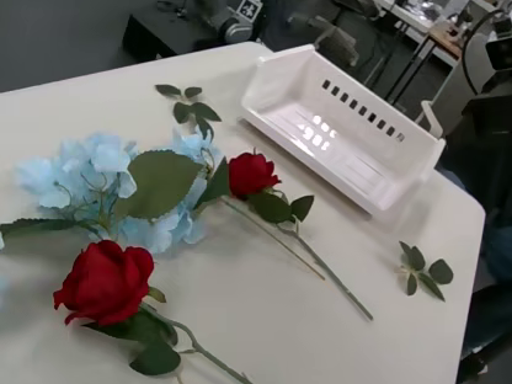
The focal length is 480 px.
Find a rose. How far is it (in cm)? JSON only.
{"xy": [104, 283], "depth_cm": 43.5}
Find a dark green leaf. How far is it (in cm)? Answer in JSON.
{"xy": [160, 182], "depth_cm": 52.8}
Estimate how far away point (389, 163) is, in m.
1.045
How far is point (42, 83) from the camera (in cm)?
200.5
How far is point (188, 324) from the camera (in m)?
0.526
